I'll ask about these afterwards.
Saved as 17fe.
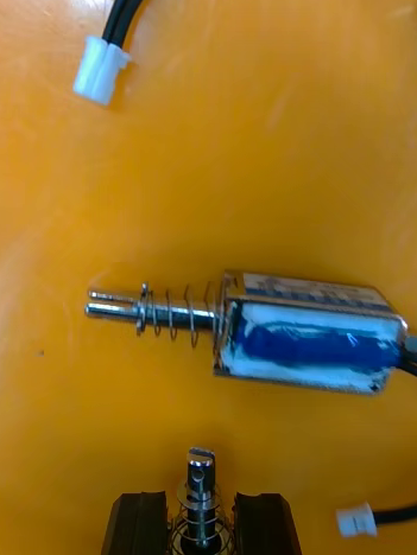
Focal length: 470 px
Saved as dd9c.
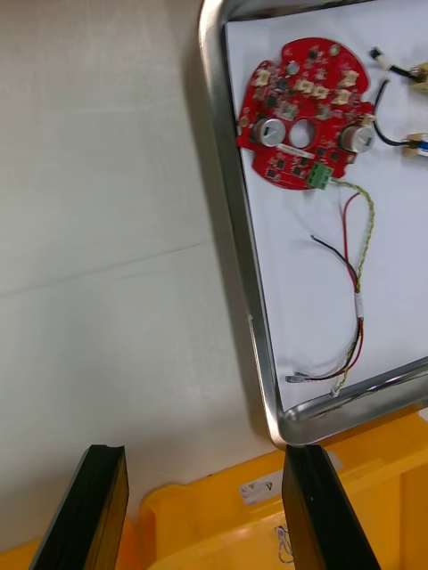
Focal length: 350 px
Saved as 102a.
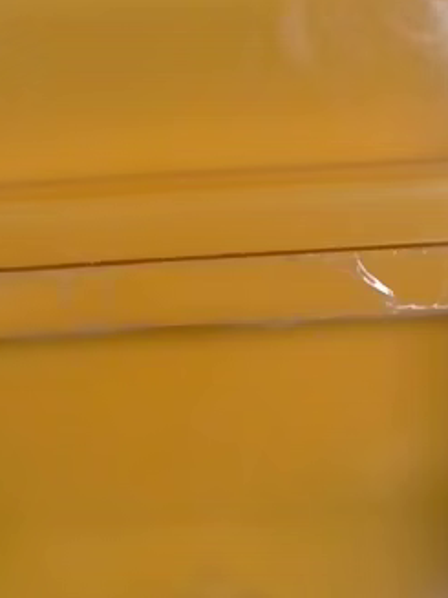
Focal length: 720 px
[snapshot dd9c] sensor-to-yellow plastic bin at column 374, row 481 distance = 28 centimetres
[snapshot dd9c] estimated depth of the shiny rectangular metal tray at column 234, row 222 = 25 centimetres
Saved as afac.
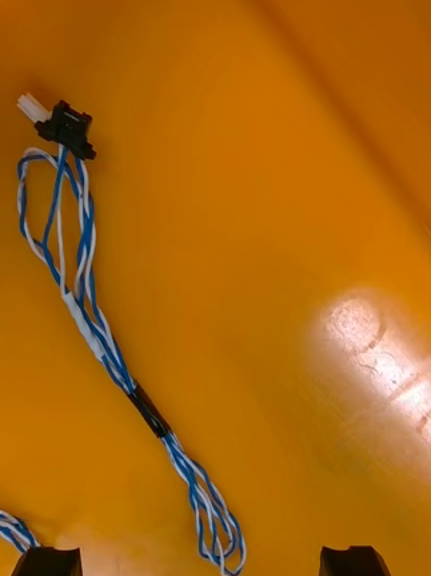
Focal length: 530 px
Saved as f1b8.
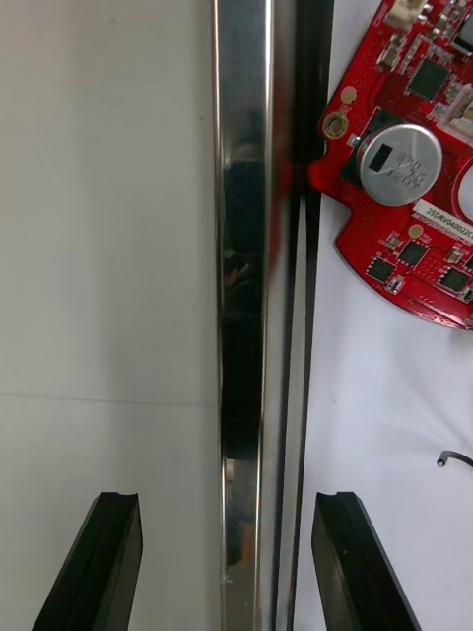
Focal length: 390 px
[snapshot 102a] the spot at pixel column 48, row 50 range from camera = 22 centimetres
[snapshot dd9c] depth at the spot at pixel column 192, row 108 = 22 centimetres
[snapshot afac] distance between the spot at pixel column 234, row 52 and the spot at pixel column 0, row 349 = 10 centimetres
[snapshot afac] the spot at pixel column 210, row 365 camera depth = 16 centimetres
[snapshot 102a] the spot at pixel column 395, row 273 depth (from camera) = 17 centimetres
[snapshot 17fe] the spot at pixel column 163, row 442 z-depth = 10 centimetres
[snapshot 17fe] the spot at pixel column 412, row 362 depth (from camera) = 8 centimetres
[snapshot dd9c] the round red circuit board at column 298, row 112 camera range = 23 centimetres
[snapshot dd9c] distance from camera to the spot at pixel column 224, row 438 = 32 centimetres
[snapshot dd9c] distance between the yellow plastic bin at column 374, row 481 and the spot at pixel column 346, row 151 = 26 centimetres
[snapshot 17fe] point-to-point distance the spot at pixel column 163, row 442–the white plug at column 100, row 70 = 8 centimetres
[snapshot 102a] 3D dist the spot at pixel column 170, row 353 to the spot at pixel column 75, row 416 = 4 centimetres
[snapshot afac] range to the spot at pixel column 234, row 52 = 14 centimetres
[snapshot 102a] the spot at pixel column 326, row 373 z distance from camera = 24 centimetres
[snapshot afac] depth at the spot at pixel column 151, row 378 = 16 centimetres
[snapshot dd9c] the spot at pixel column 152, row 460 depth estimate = 30 centimetres
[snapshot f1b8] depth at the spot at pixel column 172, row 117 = 10 centimetres
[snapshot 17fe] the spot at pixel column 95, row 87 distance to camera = 7 centimetres
